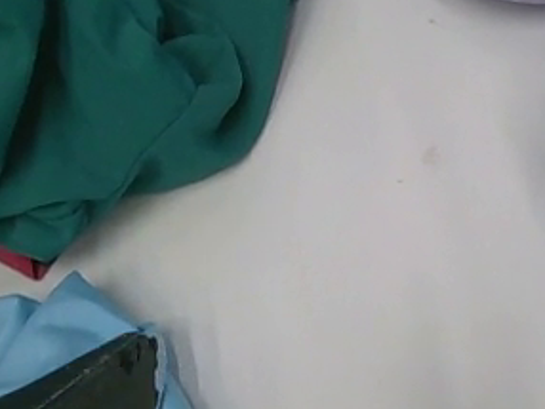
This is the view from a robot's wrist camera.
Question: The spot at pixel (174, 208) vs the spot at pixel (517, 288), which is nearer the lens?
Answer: spot at pixel (517, 288)

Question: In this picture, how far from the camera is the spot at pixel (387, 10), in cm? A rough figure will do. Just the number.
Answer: 44

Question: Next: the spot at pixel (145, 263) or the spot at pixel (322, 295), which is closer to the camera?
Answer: spot at pixel (322, 295)

